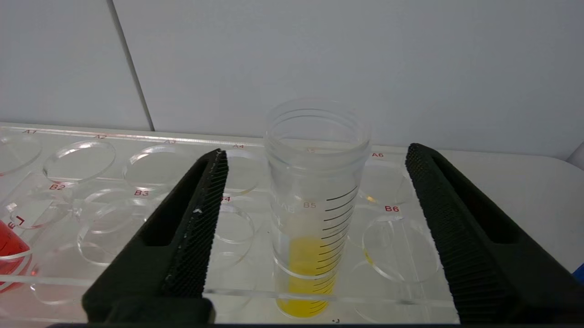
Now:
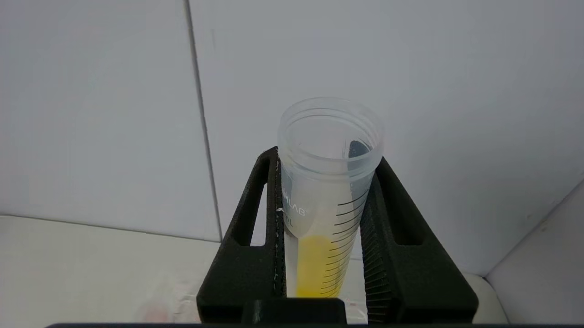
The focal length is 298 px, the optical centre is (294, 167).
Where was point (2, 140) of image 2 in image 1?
out of view
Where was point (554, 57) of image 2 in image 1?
out of view
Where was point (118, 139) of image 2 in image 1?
out of view
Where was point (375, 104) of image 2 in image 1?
out of view
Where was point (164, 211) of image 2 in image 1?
[35, 69]
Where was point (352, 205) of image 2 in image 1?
on the gripper
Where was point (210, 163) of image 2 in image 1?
out of view
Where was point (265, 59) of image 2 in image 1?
out of view
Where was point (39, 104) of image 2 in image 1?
out of view
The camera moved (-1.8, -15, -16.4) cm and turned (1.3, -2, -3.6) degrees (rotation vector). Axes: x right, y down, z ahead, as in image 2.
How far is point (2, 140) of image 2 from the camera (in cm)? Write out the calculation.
In image 1: out of view, so can't triangulate
Depth by eye ≈ 35.8 cm
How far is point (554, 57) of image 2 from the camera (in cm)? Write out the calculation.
In image 1: out of view, so can't triangulate
Depth by eye ≈ 23.1 cm
